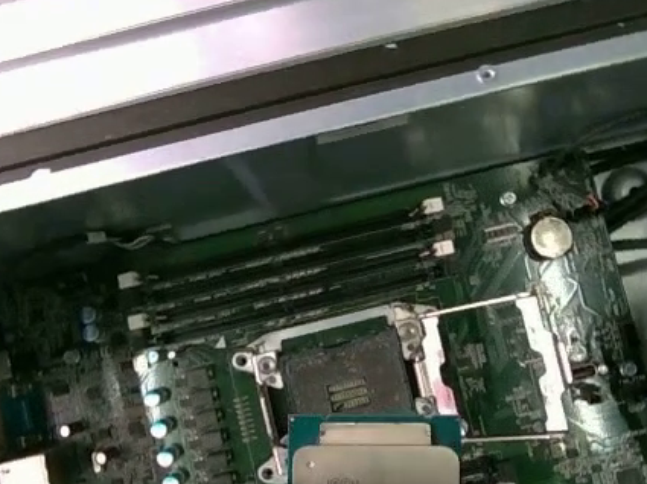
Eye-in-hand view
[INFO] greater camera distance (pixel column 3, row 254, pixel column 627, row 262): Pixel column 627, row 262.
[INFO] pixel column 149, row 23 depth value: 0.339m.
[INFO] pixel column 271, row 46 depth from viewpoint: 0.334m.
